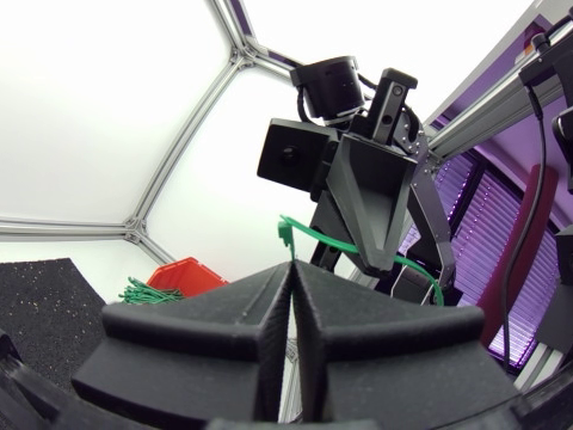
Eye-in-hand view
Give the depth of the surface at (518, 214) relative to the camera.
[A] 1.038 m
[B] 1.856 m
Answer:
B
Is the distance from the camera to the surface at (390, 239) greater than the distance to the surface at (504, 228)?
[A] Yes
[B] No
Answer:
B
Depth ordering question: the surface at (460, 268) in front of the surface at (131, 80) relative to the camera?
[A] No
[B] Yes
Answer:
A
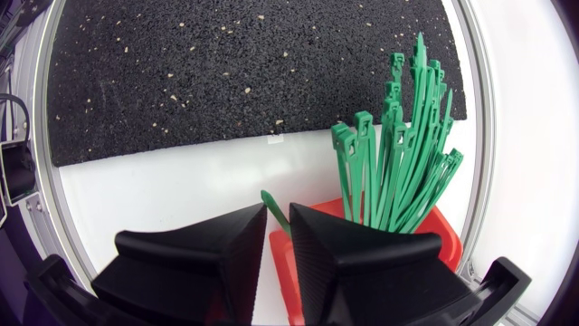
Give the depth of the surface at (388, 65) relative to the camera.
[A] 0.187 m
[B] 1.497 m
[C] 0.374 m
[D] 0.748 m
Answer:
A
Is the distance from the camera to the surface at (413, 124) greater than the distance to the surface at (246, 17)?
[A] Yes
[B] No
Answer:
B
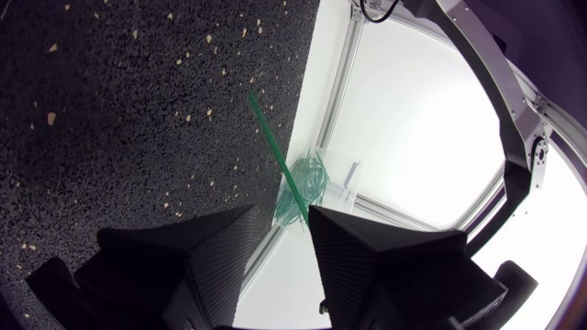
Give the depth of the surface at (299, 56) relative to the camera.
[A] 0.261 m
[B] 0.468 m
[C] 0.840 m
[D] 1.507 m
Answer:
A
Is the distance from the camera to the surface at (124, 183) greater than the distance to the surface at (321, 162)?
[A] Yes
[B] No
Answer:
B
